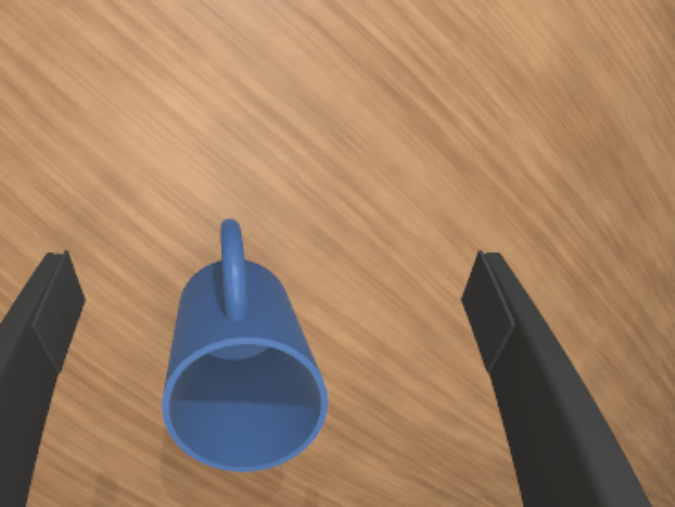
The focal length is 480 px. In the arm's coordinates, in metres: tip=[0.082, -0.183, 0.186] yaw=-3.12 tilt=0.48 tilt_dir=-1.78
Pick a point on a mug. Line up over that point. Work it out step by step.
Mug: pixel (240, 383)
Spot straight below the gripper: (237, 180)
Gap right in the picture ≈ -0.003 m
Gap up in the picture ≈ -0.116 m
Picture right, in the arm's axes = (cos(yaw), sin(yaw)) = (cos(-3.12), sin(-3.12)) = (-1.000, -0.022)
Picture up, in the arm's axes = (-sin(yaw), cos(yaw)) = (0.022, -1.000)
Move = gap right * picture right + gap up * picture up = -0.003 * (-1.000, -0.022) + (-0.116) * (0.022, -1.000) = (0.000, 0.116) m
New position = tip + move = (0.082, -0.183) + (0.000, 0.116) = (0.082, -0.067) m
Length of the move = sqrt(0.000^2 + 0.116^2) = 0.116 m
Lined up to begin with (within 0.02 m)? 0.116 >= 0.02, so no
